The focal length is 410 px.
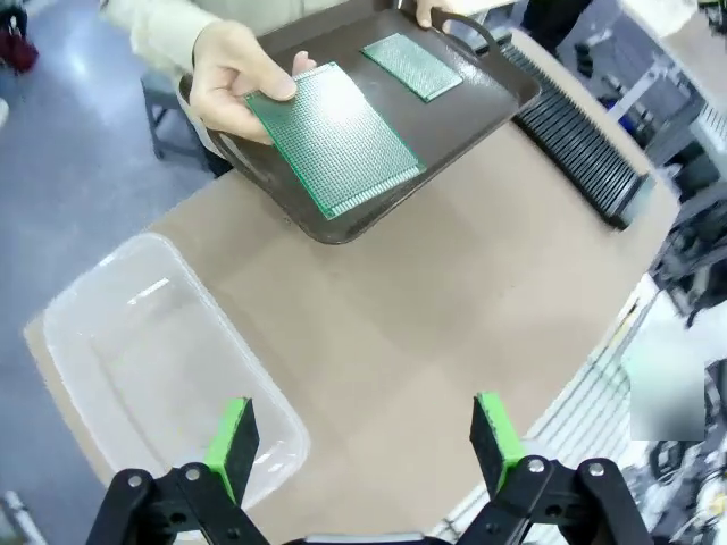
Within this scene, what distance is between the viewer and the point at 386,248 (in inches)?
23.45

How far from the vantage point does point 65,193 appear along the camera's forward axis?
1369 millimetres

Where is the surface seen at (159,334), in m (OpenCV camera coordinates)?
(-0.276, 0.077, 0.502)

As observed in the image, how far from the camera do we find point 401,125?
0.448 metres

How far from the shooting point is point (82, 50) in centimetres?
160.8

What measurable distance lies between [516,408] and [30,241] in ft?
5.863

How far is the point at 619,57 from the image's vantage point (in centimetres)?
226.2

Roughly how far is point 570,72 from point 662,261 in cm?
128.2

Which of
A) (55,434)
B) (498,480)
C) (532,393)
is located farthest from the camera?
(55,434)

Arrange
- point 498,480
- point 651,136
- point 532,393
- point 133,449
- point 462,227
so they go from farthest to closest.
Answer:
point 651,136, point 462,227, point 532,393, point 133,449, point 498,480

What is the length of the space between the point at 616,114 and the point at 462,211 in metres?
1.465

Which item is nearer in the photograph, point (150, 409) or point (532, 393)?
point (150, 409)

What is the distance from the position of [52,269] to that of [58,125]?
0.749 meters

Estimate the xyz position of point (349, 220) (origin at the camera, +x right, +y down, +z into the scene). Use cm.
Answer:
(-1.4, -5.2, 37.9)

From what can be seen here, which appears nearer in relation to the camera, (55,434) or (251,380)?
(251,380)

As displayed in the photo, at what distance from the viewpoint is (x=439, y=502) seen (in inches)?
19.74

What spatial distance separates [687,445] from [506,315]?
0.691 m

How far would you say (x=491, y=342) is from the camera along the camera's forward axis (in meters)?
0.582

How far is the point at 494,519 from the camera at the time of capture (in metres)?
0.081

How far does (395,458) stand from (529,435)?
1.058ft

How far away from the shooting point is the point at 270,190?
1.256 feet

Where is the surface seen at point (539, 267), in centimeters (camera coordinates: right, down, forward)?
(28.6, -1.6, 63.3)

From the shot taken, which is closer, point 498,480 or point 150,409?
point 498,480
